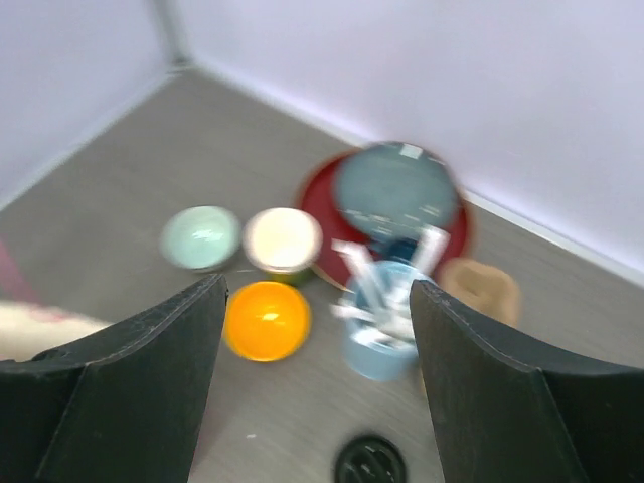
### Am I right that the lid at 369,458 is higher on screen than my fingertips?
no

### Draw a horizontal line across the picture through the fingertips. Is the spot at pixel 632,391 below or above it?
below

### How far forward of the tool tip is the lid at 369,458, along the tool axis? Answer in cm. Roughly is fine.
2 centimetres

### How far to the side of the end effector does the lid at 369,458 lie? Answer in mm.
right 57 millimetres

